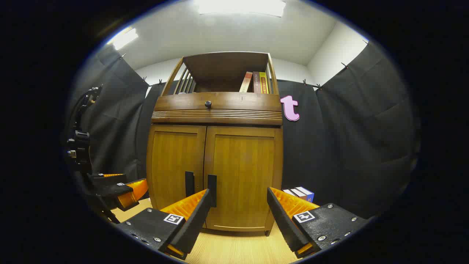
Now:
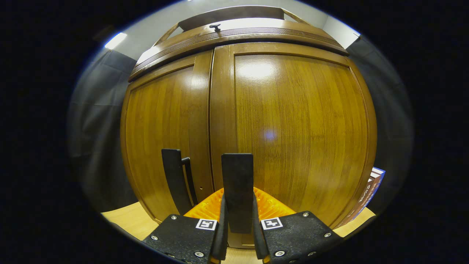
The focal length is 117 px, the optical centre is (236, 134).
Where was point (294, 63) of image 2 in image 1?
[237, 140]
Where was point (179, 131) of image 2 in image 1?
[190, 163]
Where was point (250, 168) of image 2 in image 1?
[214, 177]
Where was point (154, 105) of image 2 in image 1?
[176, 148]
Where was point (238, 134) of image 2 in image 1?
[212, 167]
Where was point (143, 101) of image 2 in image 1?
[168, 143]
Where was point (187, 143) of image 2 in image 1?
[193, 167]
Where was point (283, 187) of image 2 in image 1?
[227, 187]
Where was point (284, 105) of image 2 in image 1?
[228, 159]
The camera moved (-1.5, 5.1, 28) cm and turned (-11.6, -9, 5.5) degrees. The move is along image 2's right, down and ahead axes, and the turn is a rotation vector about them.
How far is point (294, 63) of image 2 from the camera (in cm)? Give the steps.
Match in image 1: (237, 140)
Lens distortion: too large to triangulate
Estimated depth: about 12.1 cm
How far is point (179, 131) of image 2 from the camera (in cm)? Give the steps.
Match in image 1: (190, 163)
Lens distortion: too large to triangulate
Estimated depth: about 15.6 cm
